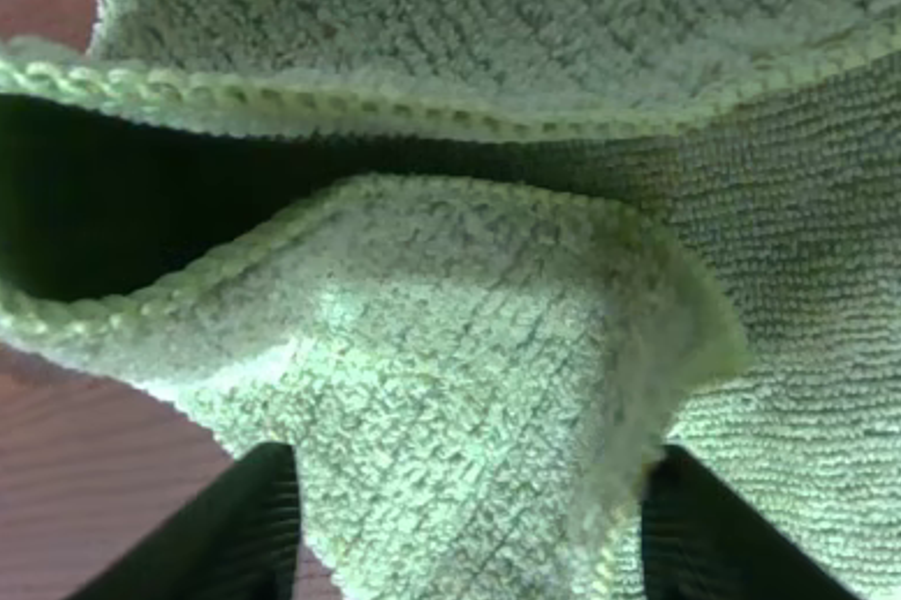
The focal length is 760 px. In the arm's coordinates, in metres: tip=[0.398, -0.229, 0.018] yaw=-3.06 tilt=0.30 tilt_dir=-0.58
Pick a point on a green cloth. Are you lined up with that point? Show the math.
Green cloth: at (577, 84)
Going straight down, the gripper lands at: (477, 425)
Error right in the picture ≈ 0.012 m
Error up in the picture ≈ 0.048 m
Picture right, in the arm's axes = (cos(yaw), sin(yaw)) = (cos(-3.06), sin(-3.06)) = (-0.997, -0.082)
Picture up, in the arm's axes = (-sin(yaw), cos(yaw)) = (0.082, -0.997)
Move = error right × picture right + error up × picture up = 0.012 × (-0.997, -0.082) + 0.048 × (0.082, -0.997) = (-0.008, -0.049) m
Goal = tip + move = (0.398, -0.229) + (-0.008, -0.049) = (0.390, -0.278) m
Distance to move = √((-0.008)² + (-0.049)²) = 0.050 m
Lined up (within 0.02 m)? 0.050 ≥ 0.02, so no
